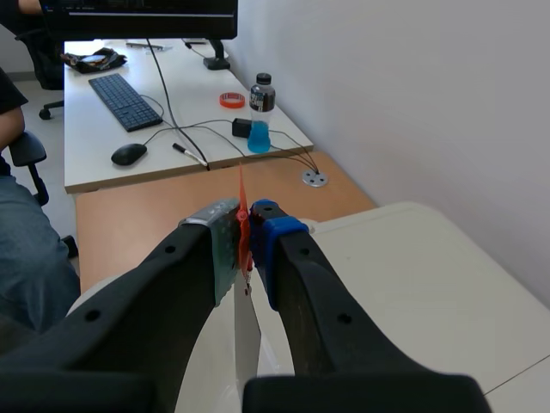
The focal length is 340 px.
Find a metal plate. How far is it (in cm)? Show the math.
Location: (314, 180)
Edge pixels: (302, 175), (328, 182)
Size in the image = √((328 - 302)² + (182 - 175)²) = 27 px
True size ≈ 7.5 cm
Depth = focal length × true size / size in the image = 340 × 7.5 / 27 = 94.4 cm
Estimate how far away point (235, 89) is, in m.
1.325
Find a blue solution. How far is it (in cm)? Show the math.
Location: (259, 139)
Edge pixels: (259, 121), (259, 152)
Size in the image = 152 - 121 = 31 px
True size ≈ 9.1 cm
Depth = focal length × true size / size in the image = 340 × 9.1 / 31 = 99.8 cm
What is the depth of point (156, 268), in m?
0.080
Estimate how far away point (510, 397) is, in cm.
34.2
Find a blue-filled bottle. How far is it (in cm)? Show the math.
Location: (262, 94)
Edge pixels: (259, 153), (264, 73)
Size in the image = √((264 - 259)² + (153 - 73)²) = 80 px
True size ≈ 23.0 cm
Depth = focal length × true size / size in the image = 340 × 23.0 / 80 = 97.8 cm
